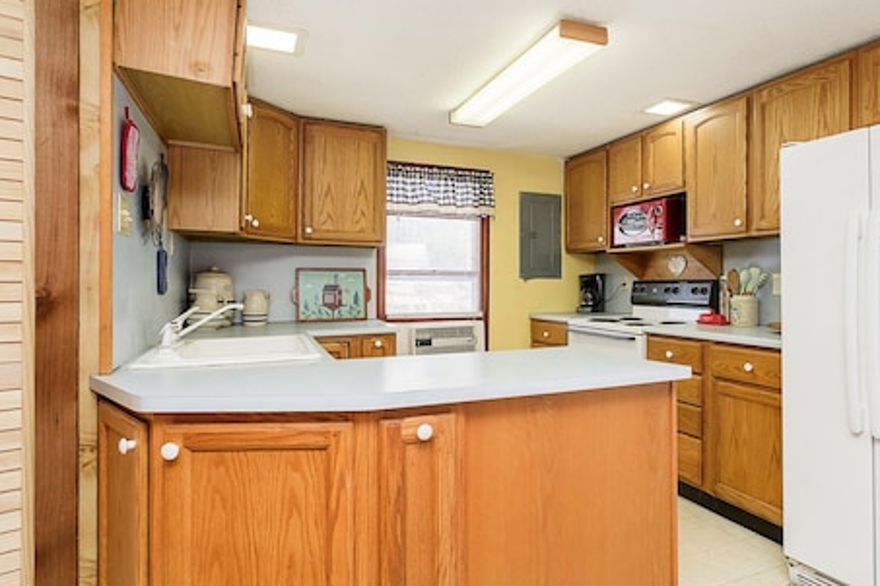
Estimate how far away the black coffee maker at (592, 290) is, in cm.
454.3
